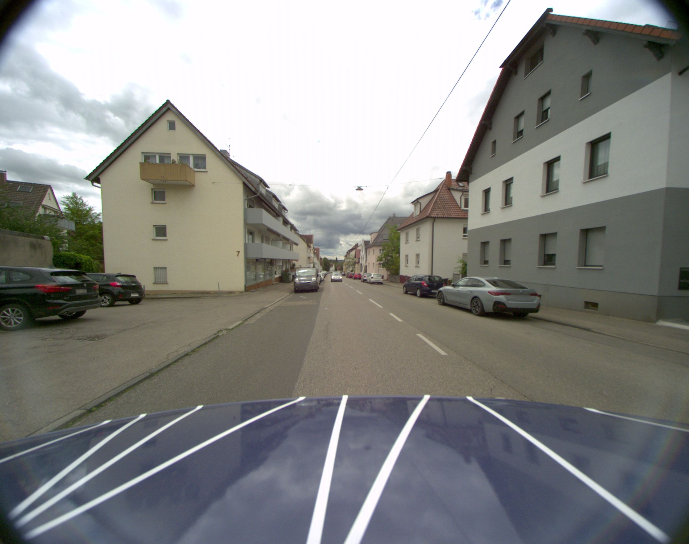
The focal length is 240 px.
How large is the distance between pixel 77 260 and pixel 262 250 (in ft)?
47.0

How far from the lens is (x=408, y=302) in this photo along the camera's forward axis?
13237mm

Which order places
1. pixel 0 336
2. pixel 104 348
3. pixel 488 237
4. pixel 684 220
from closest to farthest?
pixel 104 348, pixel 0 336, pixel 684 220, pixel 488 237

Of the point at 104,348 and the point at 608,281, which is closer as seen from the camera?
the point at 104,348

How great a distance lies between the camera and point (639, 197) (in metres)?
7.54

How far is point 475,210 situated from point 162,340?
57.4ft

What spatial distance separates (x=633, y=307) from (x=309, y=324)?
10349 mm

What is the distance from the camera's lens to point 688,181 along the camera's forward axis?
697cm

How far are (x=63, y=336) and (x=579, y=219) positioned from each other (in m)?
16.9

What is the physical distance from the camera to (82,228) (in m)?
41.7

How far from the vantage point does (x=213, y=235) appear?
60.3 feet

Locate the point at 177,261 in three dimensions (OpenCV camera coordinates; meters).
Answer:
(-12.76, -0.98, 18.29)

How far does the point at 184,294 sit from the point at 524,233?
73.3 feet

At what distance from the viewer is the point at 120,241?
706 inches

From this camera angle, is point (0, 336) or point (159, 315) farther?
point (159, 315)

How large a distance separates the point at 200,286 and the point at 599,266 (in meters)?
23.3

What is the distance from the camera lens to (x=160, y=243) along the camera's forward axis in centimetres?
1813

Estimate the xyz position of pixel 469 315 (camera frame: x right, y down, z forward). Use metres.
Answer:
(5.00, 1.64, 9.77)

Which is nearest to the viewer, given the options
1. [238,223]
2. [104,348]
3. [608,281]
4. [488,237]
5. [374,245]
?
[104,348]

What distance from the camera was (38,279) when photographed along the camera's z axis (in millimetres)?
6176

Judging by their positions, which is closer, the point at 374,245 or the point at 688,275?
the point at 688,275

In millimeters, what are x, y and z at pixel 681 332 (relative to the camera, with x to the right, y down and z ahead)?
(9185, 1594, 6620)

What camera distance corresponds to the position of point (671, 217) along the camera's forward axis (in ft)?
22.8
